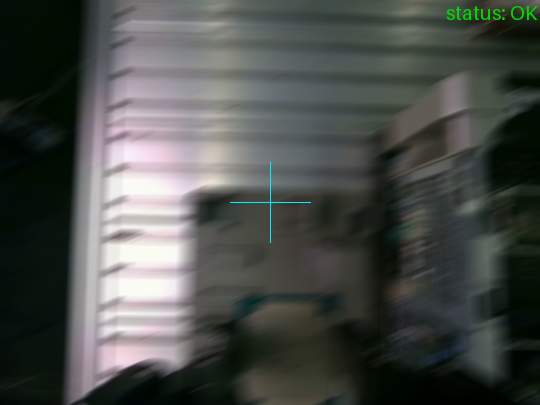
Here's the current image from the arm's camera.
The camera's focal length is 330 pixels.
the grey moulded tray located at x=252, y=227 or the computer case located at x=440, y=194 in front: computer case
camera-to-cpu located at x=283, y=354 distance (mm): 143
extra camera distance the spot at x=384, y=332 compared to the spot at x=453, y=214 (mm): 120
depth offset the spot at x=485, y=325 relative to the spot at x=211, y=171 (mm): -172
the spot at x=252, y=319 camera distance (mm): 144
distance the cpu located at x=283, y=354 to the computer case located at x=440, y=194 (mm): 211
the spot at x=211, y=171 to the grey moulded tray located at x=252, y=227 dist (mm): 84
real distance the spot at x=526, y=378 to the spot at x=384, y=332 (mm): 170
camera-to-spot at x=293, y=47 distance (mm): 416
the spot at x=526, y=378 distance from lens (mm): 377
